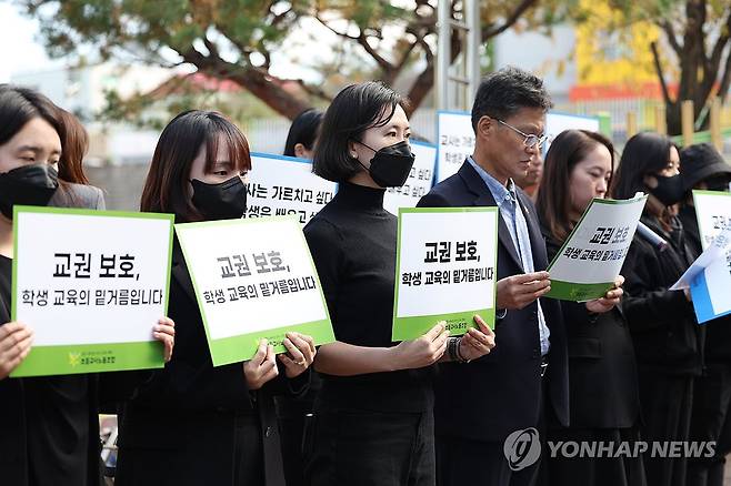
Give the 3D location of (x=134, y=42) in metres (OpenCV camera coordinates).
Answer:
(-2.33, -2.02, 10.98)

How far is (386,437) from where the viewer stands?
3.31m

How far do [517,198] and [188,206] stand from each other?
1.42m

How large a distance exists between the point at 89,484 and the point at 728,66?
13.9 m

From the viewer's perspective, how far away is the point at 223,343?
286cm

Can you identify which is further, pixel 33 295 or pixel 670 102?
pixel 670 102

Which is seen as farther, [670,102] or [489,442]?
[670,102]

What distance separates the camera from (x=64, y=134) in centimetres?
304

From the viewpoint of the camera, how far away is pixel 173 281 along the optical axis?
3.07 metres

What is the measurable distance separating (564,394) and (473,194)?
0.87 meters

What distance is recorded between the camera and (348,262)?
3320 millimetres

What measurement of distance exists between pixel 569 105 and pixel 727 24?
505 centimetres

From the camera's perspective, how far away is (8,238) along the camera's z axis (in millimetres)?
2842

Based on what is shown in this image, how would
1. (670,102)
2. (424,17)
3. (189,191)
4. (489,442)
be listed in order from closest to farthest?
(189,191)
(489,442)
(424,17)
(670,102)

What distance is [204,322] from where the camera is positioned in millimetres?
2844

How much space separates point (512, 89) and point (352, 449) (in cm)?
151

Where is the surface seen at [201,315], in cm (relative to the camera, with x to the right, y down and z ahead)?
(-44, 20, 292)

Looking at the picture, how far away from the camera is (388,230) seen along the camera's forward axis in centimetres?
348

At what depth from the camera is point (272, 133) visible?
2072cm

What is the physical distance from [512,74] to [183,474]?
1.95 meters

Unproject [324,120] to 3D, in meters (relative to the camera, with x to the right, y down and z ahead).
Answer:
(-0.13, -0.40, 3.55)

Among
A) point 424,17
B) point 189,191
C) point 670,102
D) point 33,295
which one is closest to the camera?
point 33,295

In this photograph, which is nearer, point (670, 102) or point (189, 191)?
point (189, 191)
